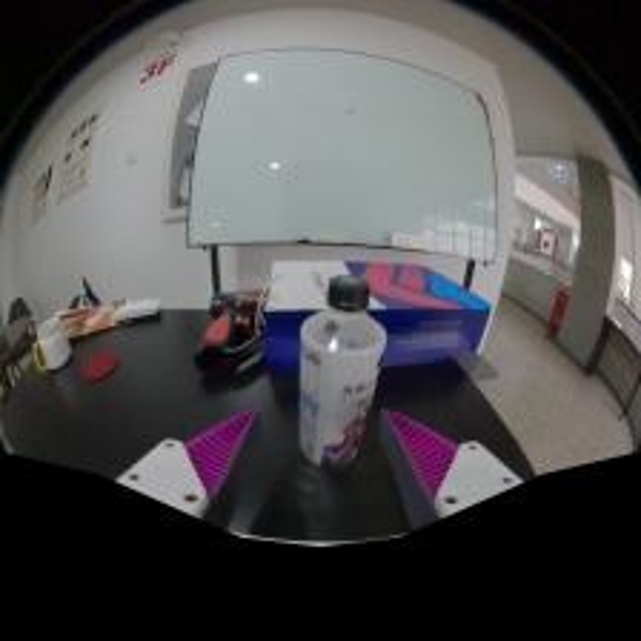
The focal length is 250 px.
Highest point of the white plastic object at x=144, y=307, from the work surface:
3.1 cm
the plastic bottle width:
5.9 cm
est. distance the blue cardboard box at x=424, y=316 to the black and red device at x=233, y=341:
30.5 cm
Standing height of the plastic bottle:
18.7 cm
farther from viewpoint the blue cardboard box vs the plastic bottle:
The blue cardboard box
